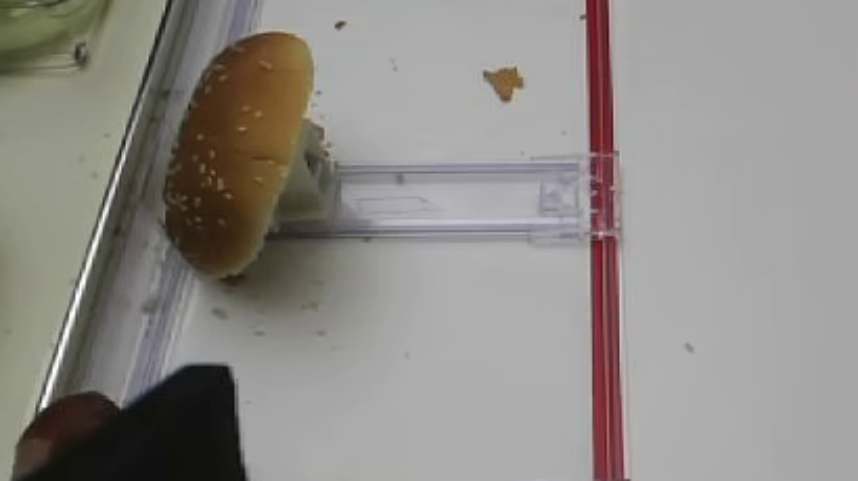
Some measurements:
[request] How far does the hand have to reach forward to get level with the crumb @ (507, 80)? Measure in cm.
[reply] Looks like 32.9 centimeters.
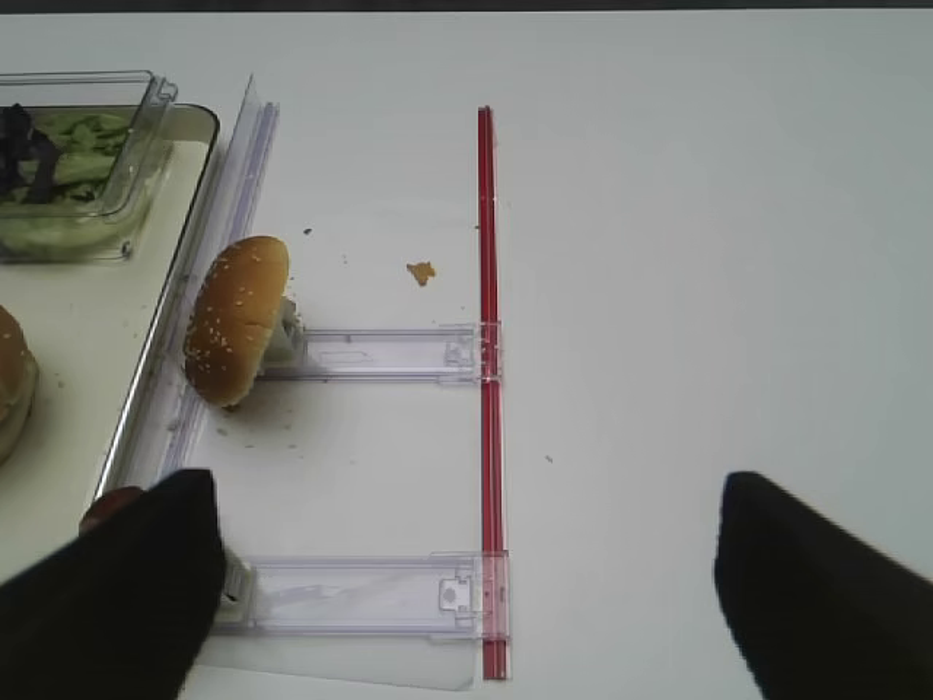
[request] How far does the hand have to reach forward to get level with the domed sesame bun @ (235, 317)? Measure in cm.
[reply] Looks like 20.5 centimeters.
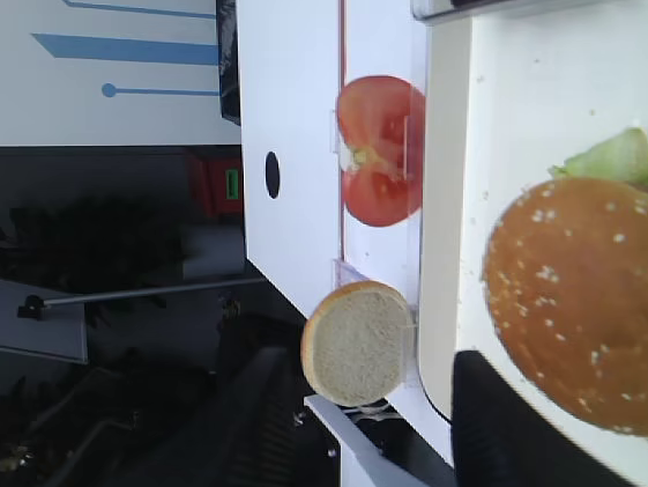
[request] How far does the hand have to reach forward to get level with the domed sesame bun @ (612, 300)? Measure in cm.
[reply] Looks like 5.5 centimeters.
